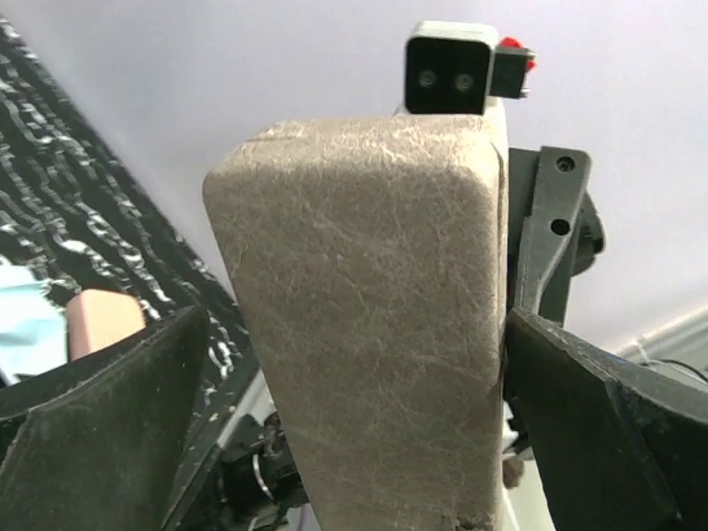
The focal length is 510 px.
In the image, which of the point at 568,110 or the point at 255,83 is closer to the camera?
the point at 568,110

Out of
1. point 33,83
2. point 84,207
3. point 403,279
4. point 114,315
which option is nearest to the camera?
point 403,279

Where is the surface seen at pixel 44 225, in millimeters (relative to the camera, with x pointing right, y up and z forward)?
(-329, 42, 540)

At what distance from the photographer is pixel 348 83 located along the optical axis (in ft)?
2.172

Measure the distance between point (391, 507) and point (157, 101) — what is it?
68.7cm

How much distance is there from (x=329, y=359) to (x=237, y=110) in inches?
24.86

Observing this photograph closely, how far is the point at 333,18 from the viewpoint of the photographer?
63.8cm

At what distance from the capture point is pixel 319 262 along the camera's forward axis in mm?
114

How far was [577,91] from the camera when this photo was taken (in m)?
0.609

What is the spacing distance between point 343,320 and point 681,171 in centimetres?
67.0

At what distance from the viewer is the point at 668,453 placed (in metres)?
0.072

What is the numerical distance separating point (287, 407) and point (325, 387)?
0.017 meters

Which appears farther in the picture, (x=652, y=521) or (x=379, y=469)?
(x=379, y=469)

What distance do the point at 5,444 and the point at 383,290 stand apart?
0.238 ft

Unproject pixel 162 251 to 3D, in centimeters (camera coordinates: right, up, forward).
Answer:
(-25.7, 1.8, 68.3)

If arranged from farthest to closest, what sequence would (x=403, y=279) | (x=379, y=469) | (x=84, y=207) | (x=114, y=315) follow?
(x=84, y=207)
(x=114, y=315)
(x=379, y=469)
(x=403, y=279)

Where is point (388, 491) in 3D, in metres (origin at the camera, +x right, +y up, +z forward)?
(0.011, -0.069, 0.154)

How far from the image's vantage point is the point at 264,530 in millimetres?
565

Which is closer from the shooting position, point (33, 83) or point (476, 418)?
point (476, 418)

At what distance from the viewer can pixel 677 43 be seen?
0.575 meters

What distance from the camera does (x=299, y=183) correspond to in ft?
0.346

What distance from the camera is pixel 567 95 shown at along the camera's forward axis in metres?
0.612

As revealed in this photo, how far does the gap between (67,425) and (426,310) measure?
71 mm
